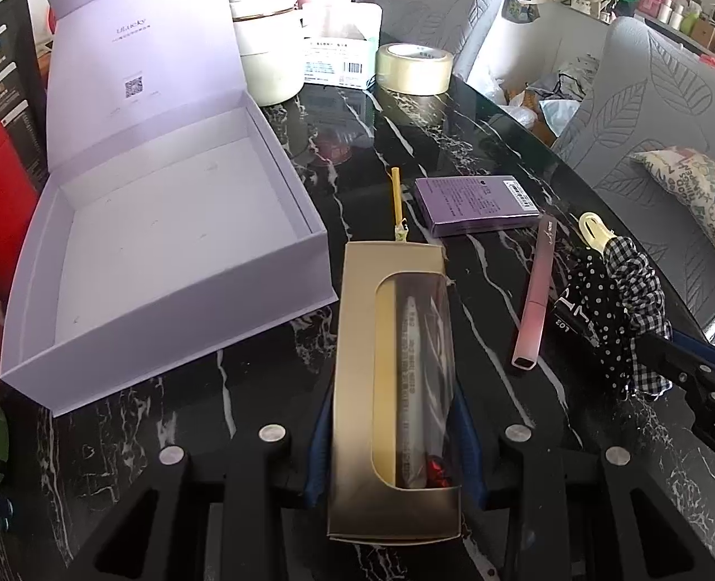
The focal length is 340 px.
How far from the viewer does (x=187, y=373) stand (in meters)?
0.18

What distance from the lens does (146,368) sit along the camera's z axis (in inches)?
6.76

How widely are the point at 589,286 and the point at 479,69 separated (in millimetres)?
2011

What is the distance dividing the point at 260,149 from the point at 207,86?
92mm

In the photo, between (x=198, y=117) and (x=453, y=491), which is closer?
(x=453, y=491)

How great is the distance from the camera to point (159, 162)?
0.28 metres

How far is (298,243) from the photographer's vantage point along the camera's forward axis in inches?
6.24

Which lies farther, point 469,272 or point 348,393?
point 469,272

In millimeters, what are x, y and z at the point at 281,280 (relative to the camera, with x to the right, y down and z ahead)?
(-39, -5, 173)

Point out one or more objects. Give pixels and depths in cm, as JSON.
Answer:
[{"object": "tissue box", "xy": [343, 53], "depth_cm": 35.7}, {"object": "open lilac box", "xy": [170, 237], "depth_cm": 23.6}, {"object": "tape roll", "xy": [414, 68], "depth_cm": 35.8}, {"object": "purple flat box", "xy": [477, 207], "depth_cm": 23.4}, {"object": "white pot", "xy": [270, 53], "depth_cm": 30.4}, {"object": "black marble table", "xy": [393, 137], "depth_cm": 31.7}]

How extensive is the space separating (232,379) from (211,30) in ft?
1.08

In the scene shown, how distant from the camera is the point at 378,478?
0.277 feet

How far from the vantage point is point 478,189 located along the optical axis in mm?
247

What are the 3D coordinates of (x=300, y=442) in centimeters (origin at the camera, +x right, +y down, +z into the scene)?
(-1.5, 3.9, 8.2)

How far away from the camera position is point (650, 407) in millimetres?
155

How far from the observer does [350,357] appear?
0.10 m

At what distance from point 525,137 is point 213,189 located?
337mm
